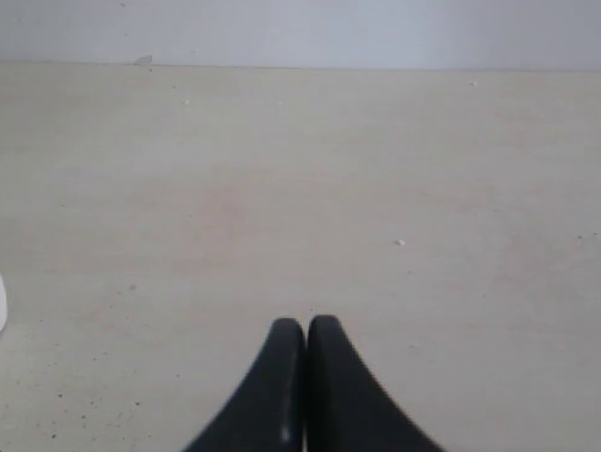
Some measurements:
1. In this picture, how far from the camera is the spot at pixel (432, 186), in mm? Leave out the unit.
519
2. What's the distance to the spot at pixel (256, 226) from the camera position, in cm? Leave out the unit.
47.3
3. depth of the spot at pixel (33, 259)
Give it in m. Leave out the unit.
0.444
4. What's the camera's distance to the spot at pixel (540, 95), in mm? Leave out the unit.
664
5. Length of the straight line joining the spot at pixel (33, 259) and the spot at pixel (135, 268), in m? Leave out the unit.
0.076
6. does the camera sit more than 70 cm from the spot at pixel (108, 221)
no
